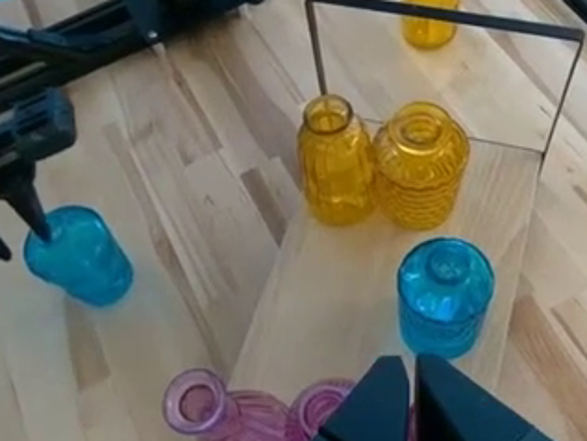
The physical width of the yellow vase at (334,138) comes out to 5.5 cm.
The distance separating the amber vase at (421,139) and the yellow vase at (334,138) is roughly 6.2 cm.
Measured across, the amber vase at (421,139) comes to 6.4 cm.
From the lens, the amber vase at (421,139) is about 42.9 cm away.
